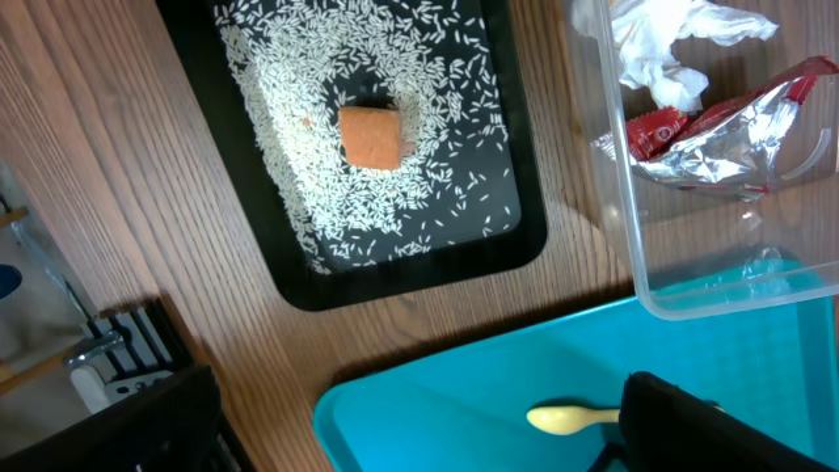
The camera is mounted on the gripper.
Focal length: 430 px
What is the distance between the camera and the orange cube in centimeters? Number only. 26.4
Going 10 cm along the direction the fingers point: short of the black tray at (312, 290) still? Write 1 for yes and 0 for no. 1
Give the vertical distance between the gripper's pointing direction and the orange cube in the hand-mounted camera view. Measure in centimeters. Number only. Count up as positive. 1.8
